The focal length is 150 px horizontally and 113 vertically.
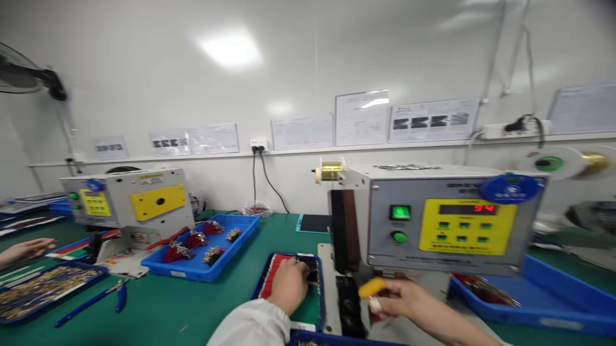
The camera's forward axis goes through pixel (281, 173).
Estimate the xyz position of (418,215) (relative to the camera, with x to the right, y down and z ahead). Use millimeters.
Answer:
(192, 78, 213)

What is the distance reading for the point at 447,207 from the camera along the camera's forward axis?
0.674 ft

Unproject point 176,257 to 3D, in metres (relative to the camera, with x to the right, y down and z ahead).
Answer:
(-0.347, 0.369, 0.502)

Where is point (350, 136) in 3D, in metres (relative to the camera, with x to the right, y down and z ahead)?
(0.321, -0.229, 0.708)

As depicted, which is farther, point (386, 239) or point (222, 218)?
point (222, 218)

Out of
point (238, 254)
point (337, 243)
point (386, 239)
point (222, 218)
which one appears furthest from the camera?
point (222, 218)

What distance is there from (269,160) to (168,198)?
49.0cm

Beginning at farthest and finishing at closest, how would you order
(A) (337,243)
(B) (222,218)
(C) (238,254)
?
(B) (222,218) → (C) (238,254) → (A) (337,243)

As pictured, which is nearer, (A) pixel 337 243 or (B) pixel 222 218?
(A) pixel 337 243

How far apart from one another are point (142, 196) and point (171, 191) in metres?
0.091

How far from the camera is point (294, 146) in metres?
0.783

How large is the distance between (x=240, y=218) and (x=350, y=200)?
615mm

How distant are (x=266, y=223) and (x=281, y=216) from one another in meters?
0.131

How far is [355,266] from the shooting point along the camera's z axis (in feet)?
0.910

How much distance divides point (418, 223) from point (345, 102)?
0.694 m

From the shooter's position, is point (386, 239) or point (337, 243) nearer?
point (386, 239)

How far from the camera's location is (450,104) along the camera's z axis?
2.020 feet

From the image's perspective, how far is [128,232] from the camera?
57.5 cm

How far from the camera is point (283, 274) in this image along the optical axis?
0.361 m

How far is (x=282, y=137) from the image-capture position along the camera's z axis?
80.3 cm

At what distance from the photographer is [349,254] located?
0.275m

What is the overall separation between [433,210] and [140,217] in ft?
2.276

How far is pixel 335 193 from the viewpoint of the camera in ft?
1.030
